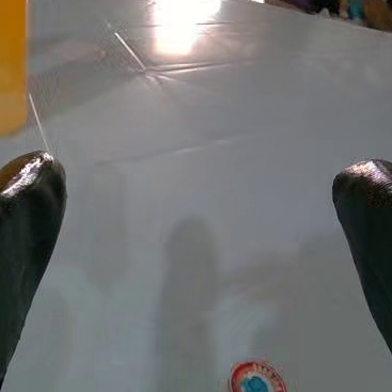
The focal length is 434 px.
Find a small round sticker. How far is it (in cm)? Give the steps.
Location: (258, 388)
Opposite edges: (230, 386), (285, 386)
Apparent size = 285 - 230 = 55 px
True size: about 2.1 cm
Distance from the camera = focal length * true size / apparent size = 434 * 2.1 / 55 = 16.6 cm
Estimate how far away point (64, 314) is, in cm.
16.9
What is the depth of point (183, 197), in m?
0.243
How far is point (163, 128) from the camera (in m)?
0.307
